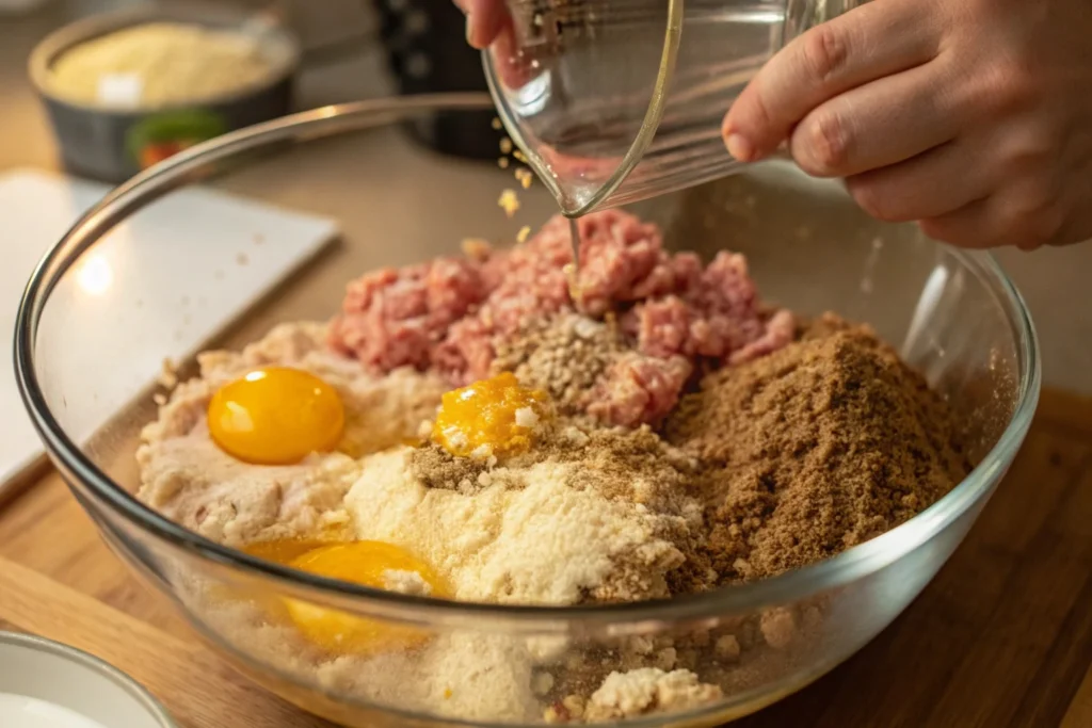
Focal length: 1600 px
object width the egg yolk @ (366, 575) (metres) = 0.04
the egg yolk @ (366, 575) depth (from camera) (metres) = 0.40
